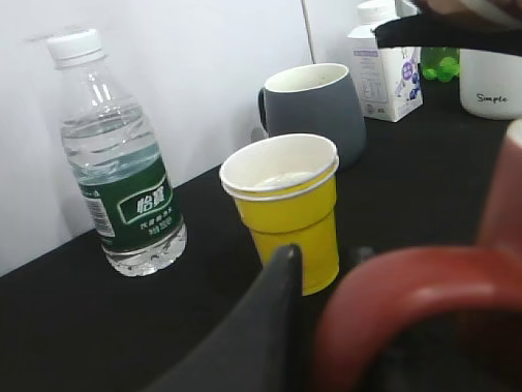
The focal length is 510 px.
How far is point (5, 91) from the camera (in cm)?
38.5
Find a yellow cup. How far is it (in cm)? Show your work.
Location: (285, 210)
Edge pixels: (238, 213), (335, 214)
Size in the image = sqrt((335 - 238)**2 + (214 - 213)**2) = 97 px
Real size ~ 5.8 cm
Distance from the camera = focal length * real size / size in the image = 510 * 5.8 / 97 = 30.5 cm
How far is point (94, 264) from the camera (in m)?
0.395
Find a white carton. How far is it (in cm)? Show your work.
Location: (384, 60)
Edge pixels: (350, 65), (418, 55)
Size in the image = sqrt((418 - 350)**2 + (65 - 55)**2) = 69 px
Real size ~ 7.6 cm
Distance from the camera = focal length * real size / size in the image = 510 * 7.6 / 69 = 56.2 cm
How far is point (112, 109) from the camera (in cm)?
34.0
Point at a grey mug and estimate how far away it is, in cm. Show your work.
Location: (311, 106)
Edge pixels: (266, 132), (360, 106)
Size in the image = sqrt((360 - 266)**2 + (132 - 106)**2) = 98 px
Real size ~ 9.2 cm
Distance from the camera = focal length * real size / size in the image = 510 * 9.2 / 98 = 47.9 cm
